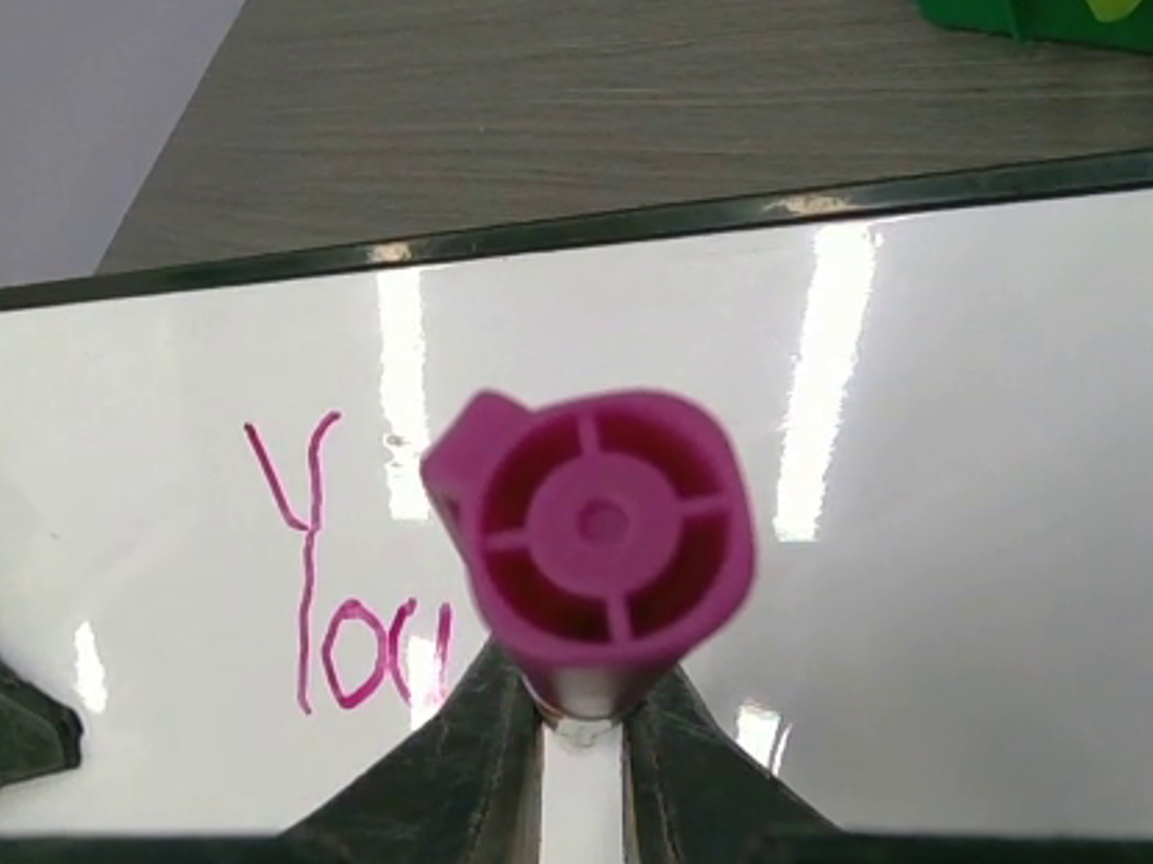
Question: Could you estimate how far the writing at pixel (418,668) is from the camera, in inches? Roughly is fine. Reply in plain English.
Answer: Seen from the camera, the writing at pixel (418,668) lies at a depth of 9 inches.

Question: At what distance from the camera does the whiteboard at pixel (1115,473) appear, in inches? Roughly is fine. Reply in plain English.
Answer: The whiteboard at pixel (1115,473) is at a depth of 6 inches.

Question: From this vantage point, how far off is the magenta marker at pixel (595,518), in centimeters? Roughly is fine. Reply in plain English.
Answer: In this image, the depth of the magenta marker at pixel (595,518) is roughly 7 centimeters.

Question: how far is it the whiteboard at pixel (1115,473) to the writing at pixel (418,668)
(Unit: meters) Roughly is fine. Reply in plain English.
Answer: The writing at pixel (418,668) lies at a distance from the whiteboard at pixel (1115,473) of about 0.13 meters.

